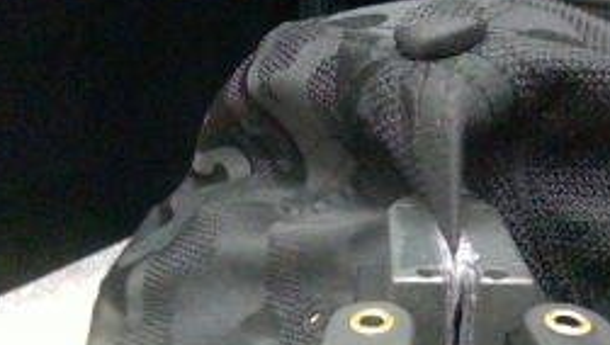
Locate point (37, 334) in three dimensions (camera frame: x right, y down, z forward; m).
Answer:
(-0.233, 0.144, 0.494)

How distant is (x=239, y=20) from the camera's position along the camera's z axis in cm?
140.9

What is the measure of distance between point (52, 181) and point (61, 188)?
1.11 inches

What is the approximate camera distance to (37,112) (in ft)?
3.65

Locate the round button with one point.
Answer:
(438, 37)

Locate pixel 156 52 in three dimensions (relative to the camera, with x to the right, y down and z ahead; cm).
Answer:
(-32.2, -26.4, 126.4)

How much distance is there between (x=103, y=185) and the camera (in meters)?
1.26

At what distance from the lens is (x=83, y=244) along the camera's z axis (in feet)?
4.17

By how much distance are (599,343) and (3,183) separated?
120.1 cm

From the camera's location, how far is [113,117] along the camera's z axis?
1.23 meters

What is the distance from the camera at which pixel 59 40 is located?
1103 mm

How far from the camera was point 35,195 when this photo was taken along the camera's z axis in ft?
3.79

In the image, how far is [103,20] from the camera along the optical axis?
45.42 inches
